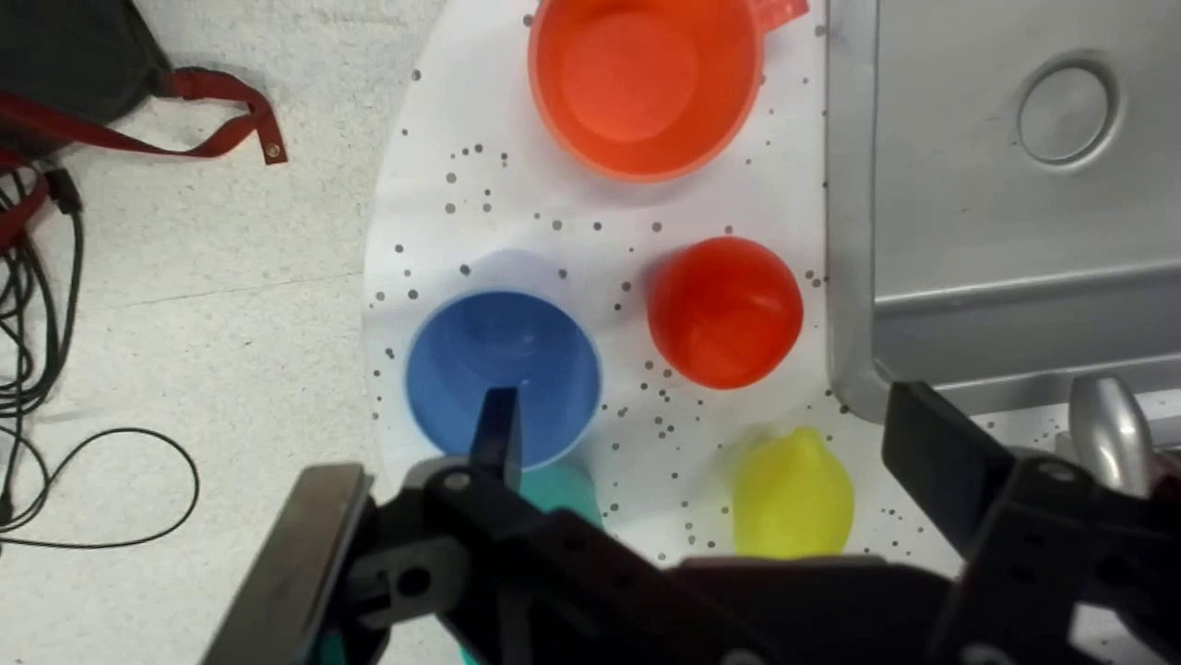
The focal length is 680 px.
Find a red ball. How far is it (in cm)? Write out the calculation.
Pixel: (726, 313)
Opposite edges: (651, 337), (798, 289)
Size in pixels = √((798 − 651)² + (337 − 289)²) = 155 px
Real size ≈ 4.5 cm
Depth = focal length × real size ÷ size in pixels = 680 × 4.5 ÷ 155 = 19.7 cm
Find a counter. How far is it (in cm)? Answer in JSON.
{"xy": [700, 207], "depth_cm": 21.6}
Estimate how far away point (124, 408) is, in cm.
83.3
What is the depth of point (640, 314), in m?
0.226
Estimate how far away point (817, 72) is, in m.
0.205
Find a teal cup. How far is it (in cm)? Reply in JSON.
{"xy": [565, 490], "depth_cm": 22.2}
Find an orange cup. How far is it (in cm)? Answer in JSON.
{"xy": [641, 89], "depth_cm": 20.4}
